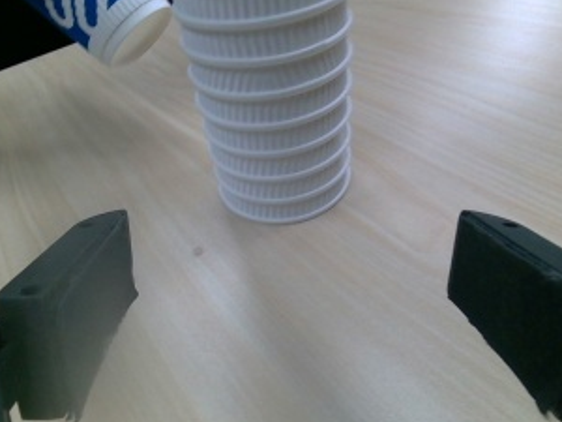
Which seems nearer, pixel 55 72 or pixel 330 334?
pixel 330 334

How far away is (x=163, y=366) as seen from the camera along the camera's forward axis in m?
0.17

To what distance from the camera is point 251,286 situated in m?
0.19

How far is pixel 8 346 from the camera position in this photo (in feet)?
0.20

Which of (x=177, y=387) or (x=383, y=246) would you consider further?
(x=383, y=246)

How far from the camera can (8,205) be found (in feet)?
0.84

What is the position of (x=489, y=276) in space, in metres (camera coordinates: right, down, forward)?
(0.043, 0.014, 0.087)

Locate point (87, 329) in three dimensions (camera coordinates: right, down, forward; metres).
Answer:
(-0.036, 0.022, 0.072)

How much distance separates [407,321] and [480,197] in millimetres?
89

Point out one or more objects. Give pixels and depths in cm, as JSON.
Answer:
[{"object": "held cup", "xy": [107, 10], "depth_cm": 22.6}]

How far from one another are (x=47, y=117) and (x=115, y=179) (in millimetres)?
138

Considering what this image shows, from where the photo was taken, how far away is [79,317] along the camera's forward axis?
0.227ft

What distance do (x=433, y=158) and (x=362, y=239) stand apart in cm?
7.9

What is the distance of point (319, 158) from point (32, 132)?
0.26 meters

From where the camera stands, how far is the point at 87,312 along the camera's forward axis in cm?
7.2

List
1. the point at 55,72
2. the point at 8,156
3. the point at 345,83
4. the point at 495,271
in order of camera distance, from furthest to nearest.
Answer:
the point at 55,72, the point at 8,156, the point at 345,83, the point at 495,271

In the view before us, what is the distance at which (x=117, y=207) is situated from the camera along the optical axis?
9.65 inches

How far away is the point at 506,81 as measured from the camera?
0.30 metres
